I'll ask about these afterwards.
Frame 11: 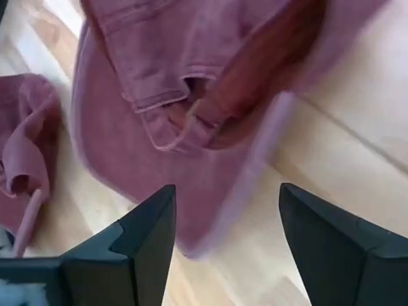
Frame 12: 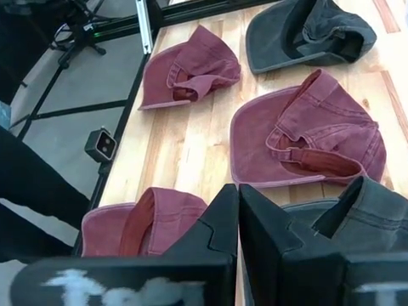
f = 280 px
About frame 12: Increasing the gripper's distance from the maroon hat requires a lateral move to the left.
